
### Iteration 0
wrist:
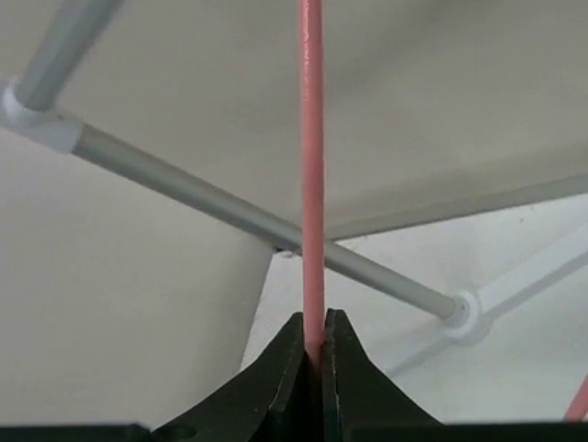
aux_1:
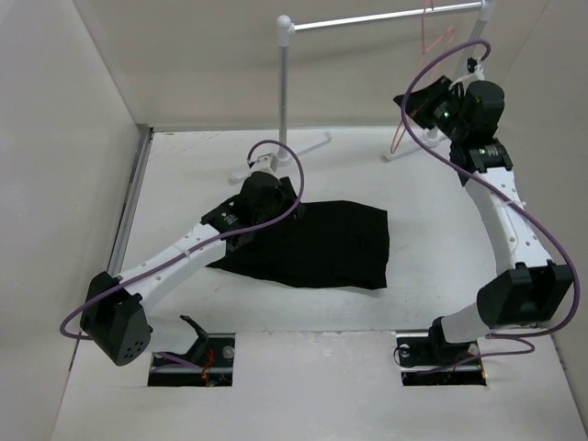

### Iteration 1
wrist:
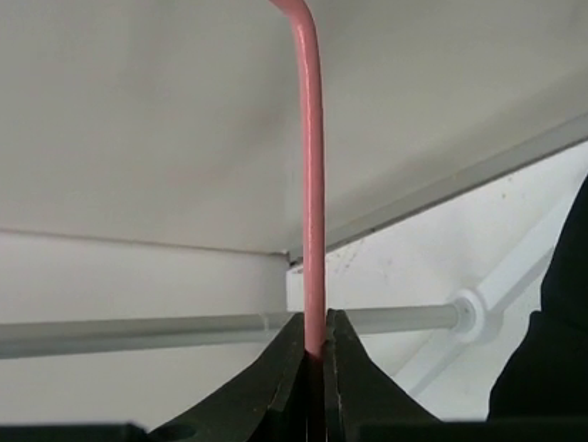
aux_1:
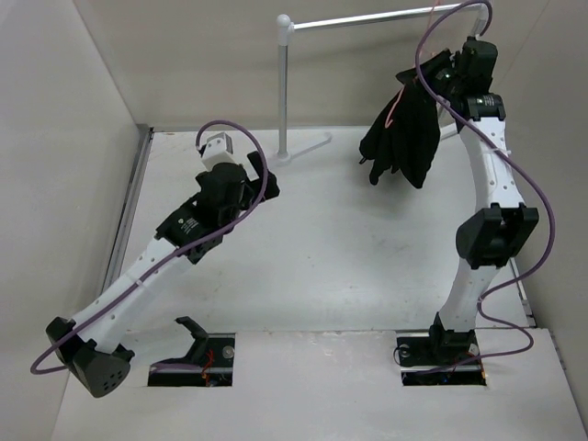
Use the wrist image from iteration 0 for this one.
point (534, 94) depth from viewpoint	49 cm
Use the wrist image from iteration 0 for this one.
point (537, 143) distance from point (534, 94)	8 cm
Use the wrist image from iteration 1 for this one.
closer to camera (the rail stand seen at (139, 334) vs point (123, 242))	the rail stand seen at (139, 334)
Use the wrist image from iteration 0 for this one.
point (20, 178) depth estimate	84 cm
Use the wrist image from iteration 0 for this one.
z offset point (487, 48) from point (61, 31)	17 cm
